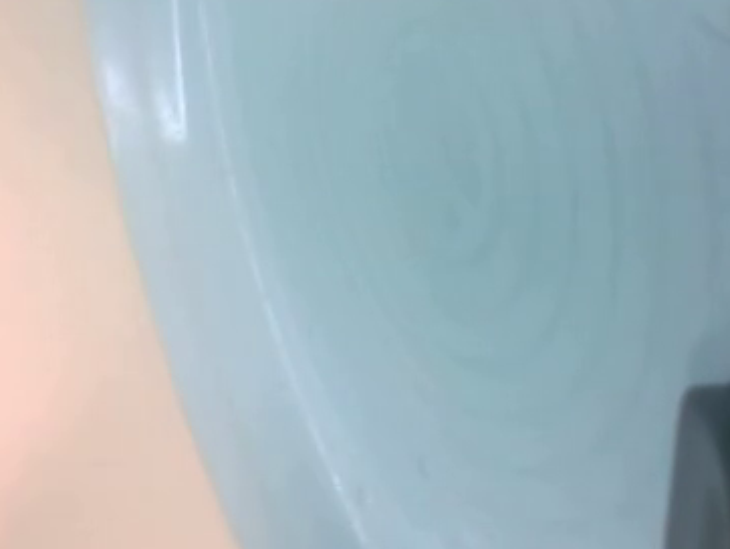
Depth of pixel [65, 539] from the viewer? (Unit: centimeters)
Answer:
I'd say 40.3 cm.
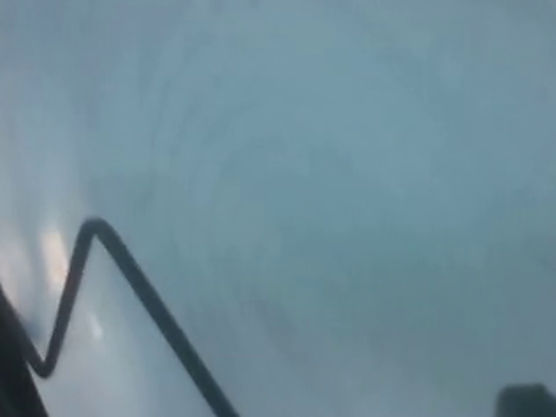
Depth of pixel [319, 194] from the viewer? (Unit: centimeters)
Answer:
I'd say 17.2 cm.
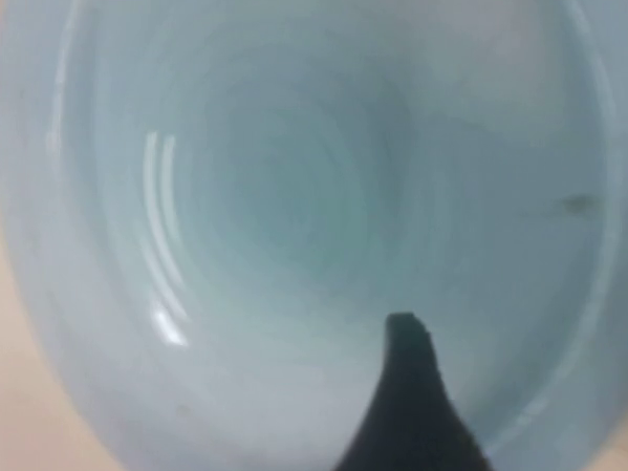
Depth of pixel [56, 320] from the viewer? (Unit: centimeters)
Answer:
I'd say 25.7 cm.
